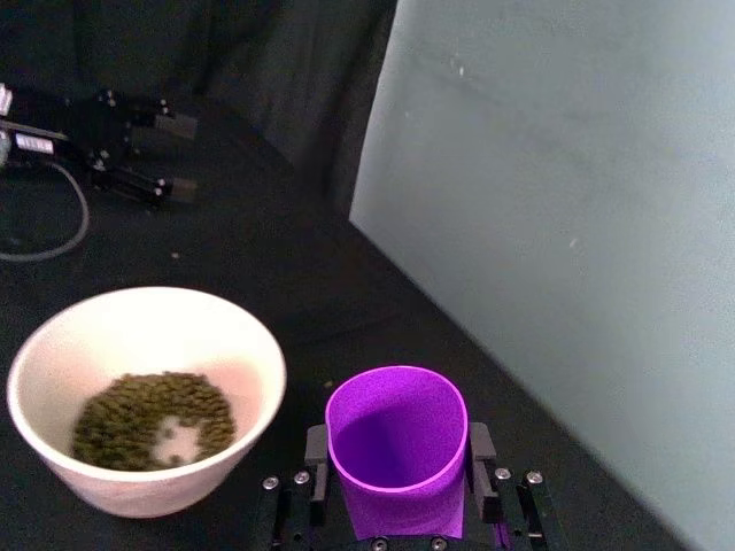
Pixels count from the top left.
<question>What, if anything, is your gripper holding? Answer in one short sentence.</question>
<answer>My gripper is holding a purple cup.</answer>
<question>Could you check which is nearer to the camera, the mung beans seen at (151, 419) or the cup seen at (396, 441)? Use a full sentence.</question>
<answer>In the depth comparison of the mung beans seen at (151, 419) and the cup seen at (396, 441), the closer one is the cup.</answer>
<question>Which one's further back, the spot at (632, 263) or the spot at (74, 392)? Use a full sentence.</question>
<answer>Between the spot at (632, 263) and the spot at (74, 392), the greater distance from the camera belongs to the spot at (632, 263).</answer>
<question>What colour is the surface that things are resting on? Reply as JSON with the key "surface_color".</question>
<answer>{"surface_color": "black"}</answer>
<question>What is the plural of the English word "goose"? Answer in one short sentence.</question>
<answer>The plural of "goose" is "geese".</answer>
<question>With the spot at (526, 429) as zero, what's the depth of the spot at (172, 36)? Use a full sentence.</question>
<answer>From the viewpoint, the spot at (172, 36) is farther than the spot at (526, 429) by approximately 34.6 centimeters.</answer>
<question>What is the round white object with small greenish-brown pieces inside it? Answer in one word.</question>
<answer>Bowl</answer>
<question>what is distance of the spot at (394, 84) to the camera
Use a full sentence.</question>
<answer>The spot at (394, 84) sits 89.9 centimeters from the camera.</answer>
